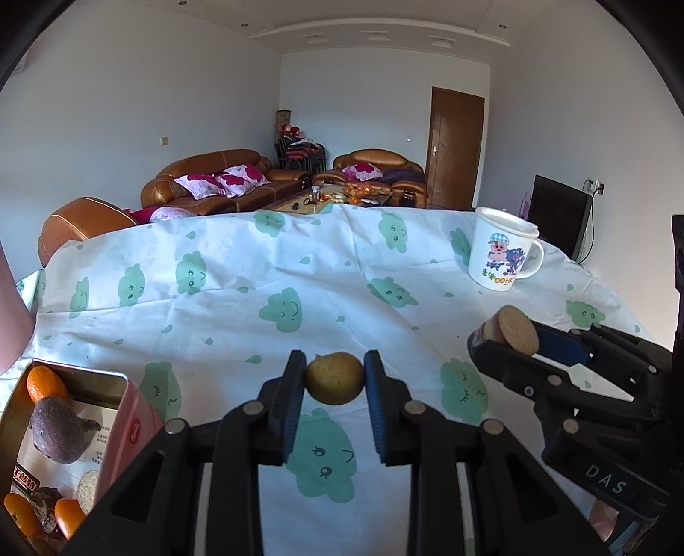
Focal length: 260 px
The distance of the pink tin @ 128,428 from the cloth @ 265,274 is about 24 cm.
The cloth @ 265,274 has a depth from the camera of 31 cm.
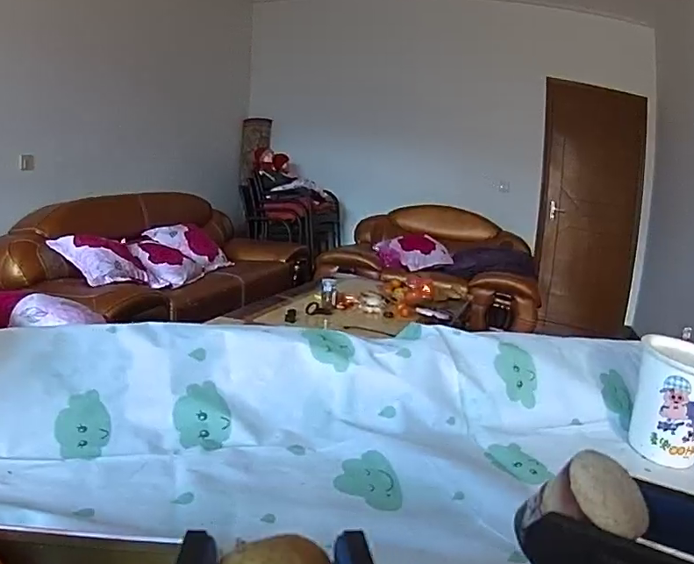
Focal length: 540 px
The distance of the cloud-print tablecloth @ 289,427 from point 683,303 is about 368 cm.
The cloud-print tablecloth @ 289,427 has a depth from the camera of 39 cm.
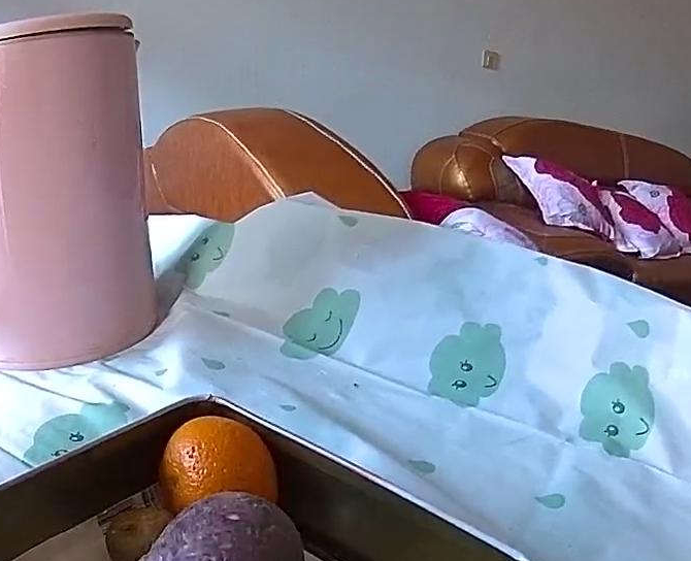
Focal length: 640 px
The distance of the tall pink kettle @ 51,191 from the purple round fruit @ 226,557 is about 26 cm.
The purple round fruit @ 226,557 has a depth from the camera of 16 cm.
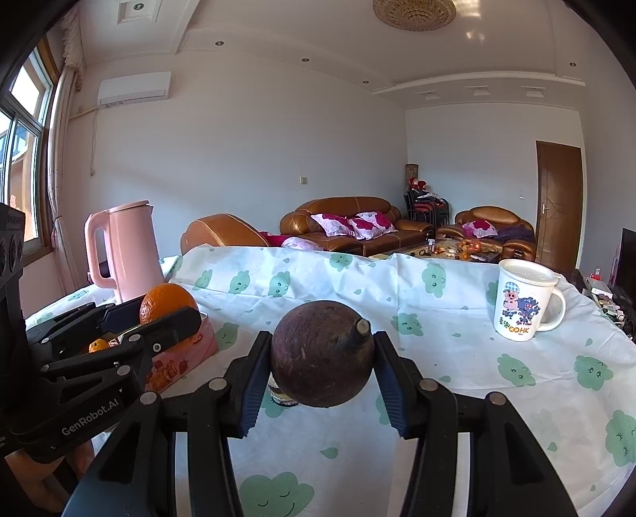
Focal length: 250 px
The distance of the cloud-print tablecloth @ 437,286 from the white cartoon mug @ 524,304 is about 16 cm.
Point 429,91 has a depth from the camera of 291 cm.
